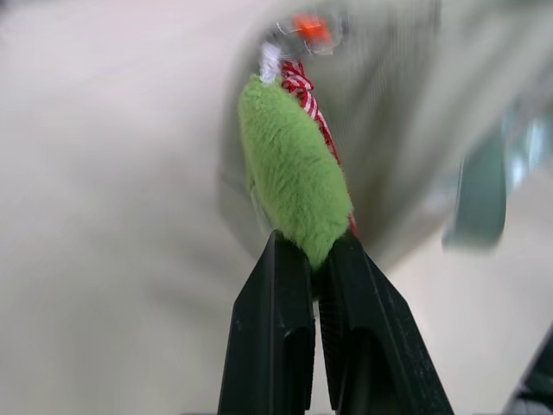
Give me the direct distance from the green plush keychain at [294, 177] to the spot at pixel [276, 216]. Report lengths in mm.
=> 10 millimeters
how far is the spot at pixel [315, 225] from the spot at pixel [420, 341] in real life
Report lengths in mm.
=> 29 millimeters
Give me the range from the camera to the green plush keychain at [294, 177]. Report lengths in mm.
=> 77 millimeters
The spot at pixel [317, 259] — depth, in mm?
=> 72 millimeters
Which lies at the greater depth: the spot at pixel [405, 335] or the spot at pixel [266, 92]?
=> the spot at pixel [266, 92]
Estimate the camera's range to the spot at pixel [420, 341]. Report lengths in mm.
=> 61 millimeters
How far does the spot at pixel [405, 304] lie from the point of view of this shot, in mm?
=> 66 millimeters
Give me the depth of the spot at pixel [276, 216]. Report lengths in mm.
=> 78 millimeters
